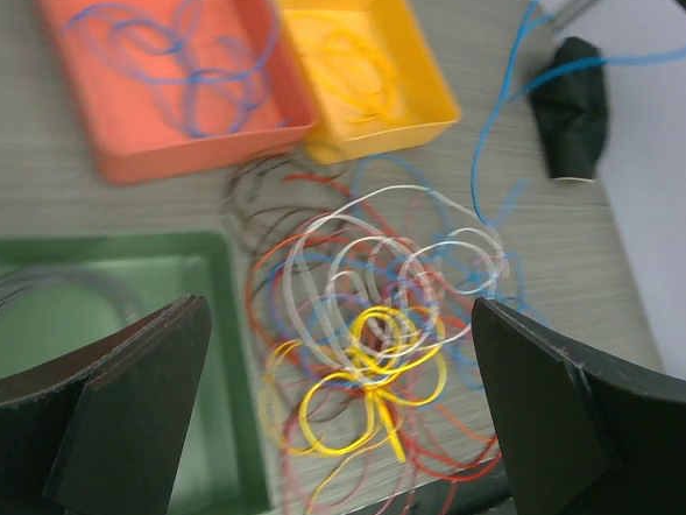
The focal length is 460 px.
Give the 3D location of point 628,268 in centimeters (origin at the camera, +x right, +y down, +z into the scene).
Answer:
(45.6, 1.8, 71.8)

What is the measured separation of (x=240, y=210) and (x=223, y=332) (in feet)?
0.38

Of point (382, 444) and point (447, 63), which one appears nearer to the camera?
point (382, 444)

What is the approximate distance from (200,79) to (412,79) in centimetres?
25.5

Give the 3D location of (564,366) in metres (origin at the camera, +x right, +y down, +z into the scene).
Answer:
(0.043, 0.021, 0.088)

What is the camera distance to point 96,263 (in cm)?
34.1

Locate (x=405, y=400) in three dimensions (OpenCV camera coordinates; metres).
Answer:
(0.060, 0.137, 0.438)

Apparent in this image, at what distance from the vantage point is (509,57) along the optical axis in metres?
0.73

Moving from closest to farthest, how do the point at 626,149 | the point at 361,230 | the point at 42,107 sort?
the point at 42,107 → the point at 361,230 → the point at 626,149

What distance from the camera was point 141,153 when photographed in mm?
327

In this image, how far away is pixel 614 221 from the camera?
2.420 ft

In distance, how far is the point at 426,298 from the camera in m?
0.49

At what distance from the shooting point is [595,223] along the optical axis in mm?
707

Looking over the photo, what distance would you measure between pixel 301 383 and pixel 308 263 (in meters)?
0.11

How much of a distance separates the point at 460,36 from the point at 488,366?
0.67 m

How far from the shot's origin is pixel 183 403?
127mm

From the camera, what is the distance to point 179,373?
0.12 meters

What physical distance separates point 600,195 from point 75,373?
0.82m

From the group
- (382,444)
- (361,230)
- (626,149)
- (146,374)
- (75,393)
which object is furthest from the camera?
(626,149)

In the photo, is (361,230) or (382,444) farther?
(361,230)

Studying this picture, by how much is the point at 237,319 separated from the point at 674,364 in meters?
0.72

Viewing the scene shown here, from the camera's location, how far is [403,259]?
487 millimetres

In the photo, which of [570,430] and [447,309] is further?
[447,309]
